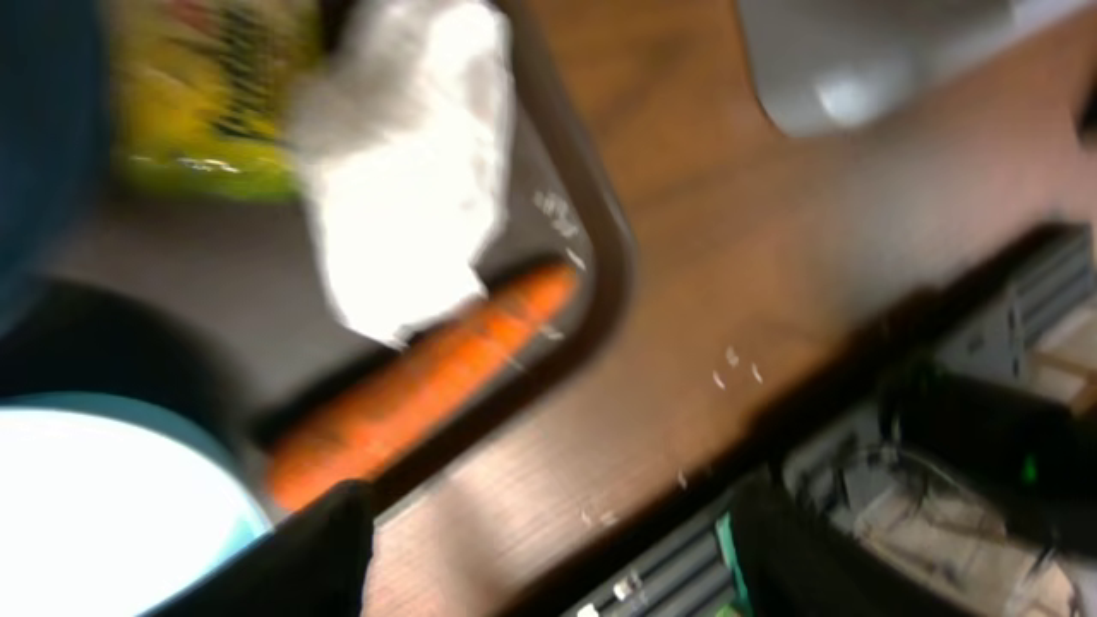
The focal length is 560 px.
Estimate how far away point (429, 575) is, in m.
0.239
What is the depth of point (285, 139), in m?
0.175
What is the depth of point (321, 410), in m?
0.208
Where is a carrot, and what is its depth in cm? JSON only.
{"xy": [364, 429], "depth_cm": 20.4}
